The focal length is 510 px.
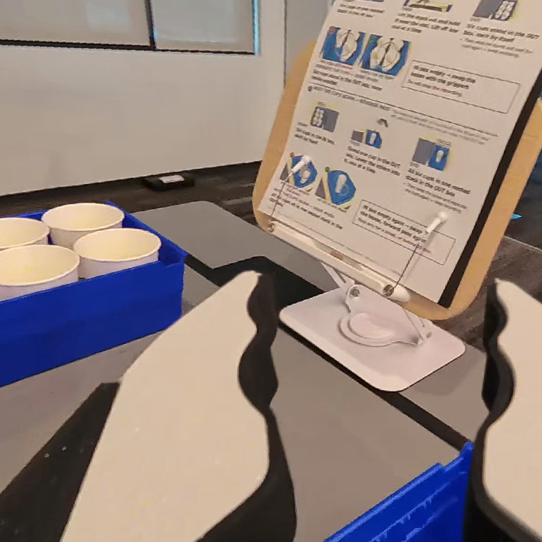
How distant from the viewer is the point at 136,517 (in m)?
0.07

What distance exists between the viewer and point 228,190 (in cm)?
350.5

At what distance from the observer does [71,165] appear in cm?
324.8

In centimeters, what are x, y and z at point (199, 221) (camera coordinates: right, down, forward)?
(-11.7, -8.4, 101.8)

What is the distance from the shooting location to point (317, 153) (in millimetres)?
612

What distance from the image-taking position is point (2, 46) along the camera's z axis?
2892 millimetres

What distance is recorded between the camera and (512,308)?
0.338 ft

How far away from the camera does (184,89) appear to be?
3.48 meters

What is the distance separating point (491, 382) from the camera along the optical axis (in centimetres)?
9.0

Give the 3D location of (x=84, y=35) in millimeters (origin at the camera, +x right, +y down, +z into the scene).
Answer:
(-912, -1213, 3125)
